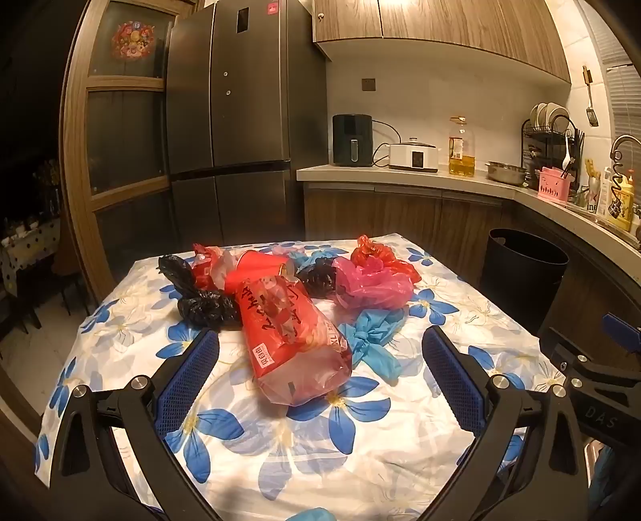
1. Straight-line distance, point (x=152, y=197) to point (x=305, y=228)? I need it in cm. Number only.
89
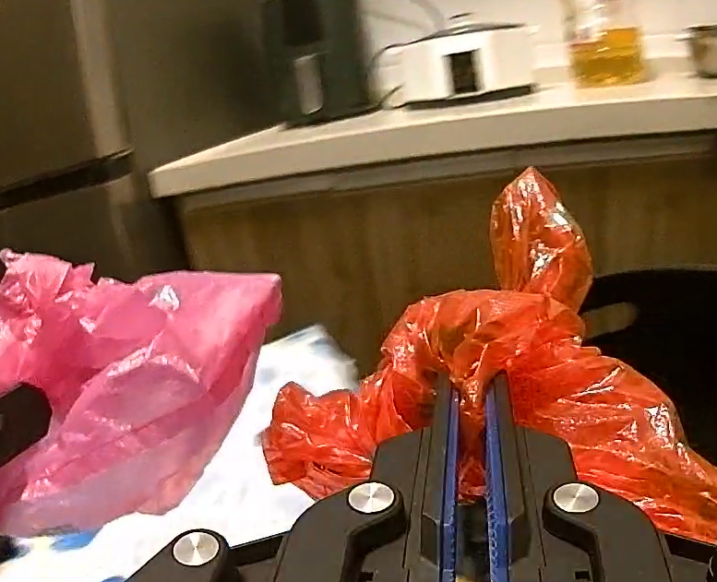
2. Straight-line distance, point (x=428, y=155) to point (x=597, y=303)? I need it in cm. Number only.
49
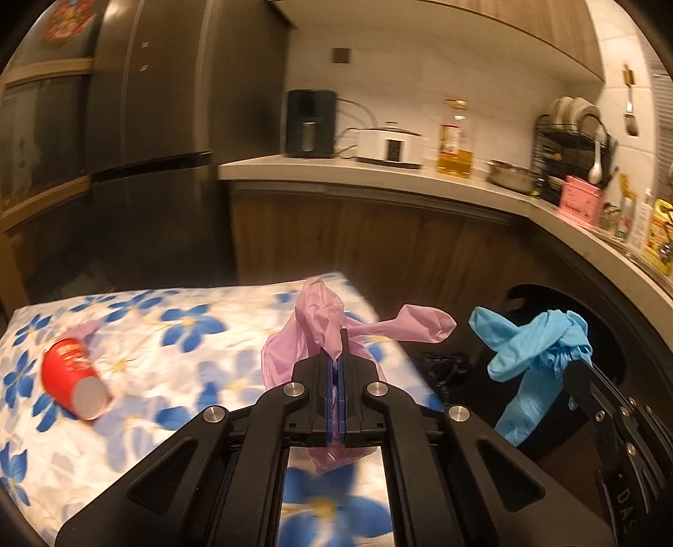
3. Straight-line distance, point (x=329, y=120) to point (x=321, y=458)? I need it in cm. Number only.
111
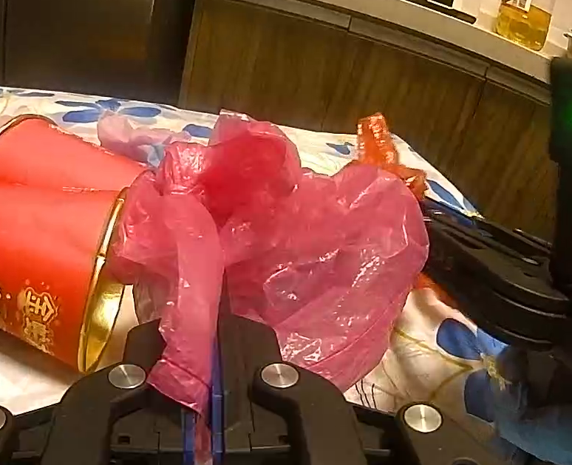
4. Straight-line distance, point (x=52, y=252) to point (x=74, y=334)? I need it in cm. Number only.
3
